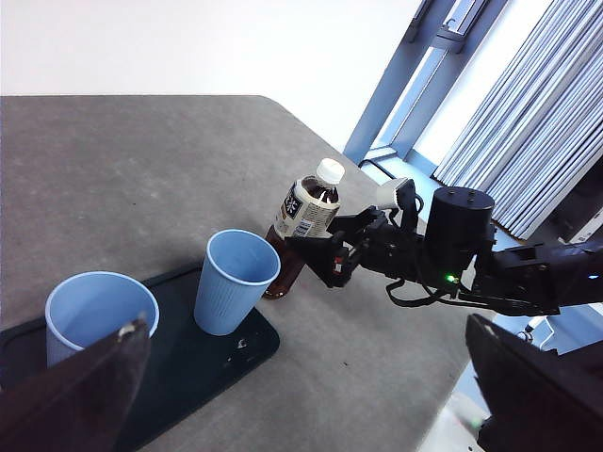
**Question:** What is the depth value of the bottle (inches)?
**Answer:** 20.4 in

